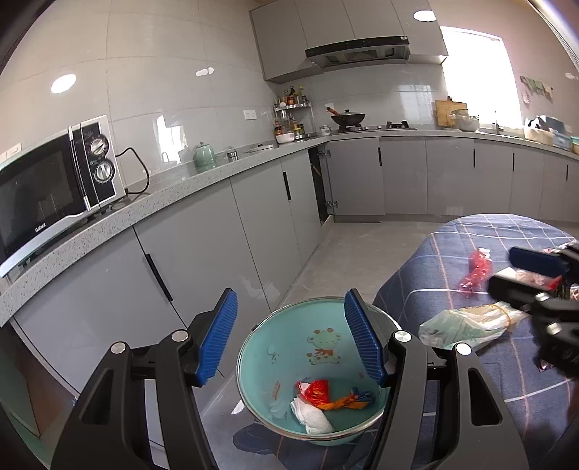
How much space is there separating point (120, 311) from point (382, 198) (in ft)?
6.10

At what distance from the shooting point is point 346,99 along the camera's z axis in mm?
1912

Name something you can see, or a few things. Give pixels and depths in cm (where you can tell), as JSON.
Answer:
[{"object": "blue checked tablecloth", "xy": [452, 253], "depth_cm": 33.2}, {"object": "teal bowl", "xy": [290, 347], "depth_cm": 35.9}, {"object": "red wrapper", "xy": [476, 271], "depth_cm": 24.4}, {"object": "pale green plastic bag", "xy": [467, 324], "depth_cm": 16.0}, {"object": "microwave", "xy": [54, 192]}, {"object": "countertop", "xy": [181, 188], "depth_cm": 54.0}]

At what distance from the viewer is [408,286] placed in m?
0.31

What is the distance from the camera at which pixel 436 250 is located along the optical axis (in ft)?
1.16

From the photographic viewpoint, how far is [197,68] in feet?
3.65

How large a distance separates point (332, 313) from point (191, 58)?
169.8 cm

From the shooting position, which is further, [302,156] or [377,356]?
[302,156]

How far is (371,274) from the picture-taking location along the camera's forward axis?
50.42 inches

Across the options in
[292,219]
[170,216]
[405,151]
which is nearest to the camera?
[170,216]

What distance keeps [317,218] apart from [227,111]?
106.9 cm

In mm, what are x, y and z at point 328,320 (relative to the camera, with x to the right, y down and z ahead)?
(65, 138, 352)

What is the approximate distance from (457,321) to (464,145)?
1.77 m

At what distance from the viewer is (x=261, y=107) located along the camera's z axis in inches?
72.00

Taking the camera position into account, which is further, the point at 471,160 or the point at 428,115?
the point at 428,115

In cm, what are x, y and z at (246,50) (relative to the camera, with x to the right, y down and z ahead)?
(-40.9, -175.3, 151.3)

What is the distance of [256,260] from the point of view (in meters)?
0.92

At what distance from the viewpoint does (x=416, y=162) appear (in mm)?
1483
